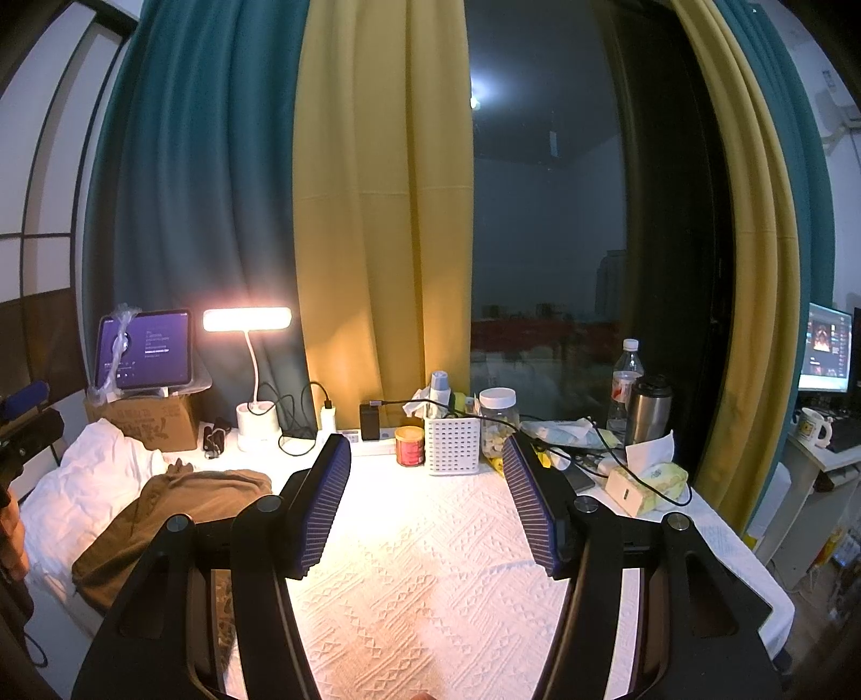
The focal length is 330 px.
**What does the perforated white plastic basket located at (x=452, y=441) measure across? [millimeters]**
Around 95 mm across.

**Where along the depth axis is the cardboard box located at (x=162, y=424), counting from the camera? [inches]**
Approximately 19.9 in.

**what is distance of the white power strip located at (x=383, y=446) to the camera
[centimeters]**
The depth is 63.7 cm.

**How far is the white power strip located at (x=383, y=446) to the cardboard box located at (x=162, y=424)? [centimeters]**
Approximately 47.3 cm.

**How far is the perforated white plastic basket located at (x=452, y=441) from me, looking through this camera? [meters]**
Roughly 0.555 m.

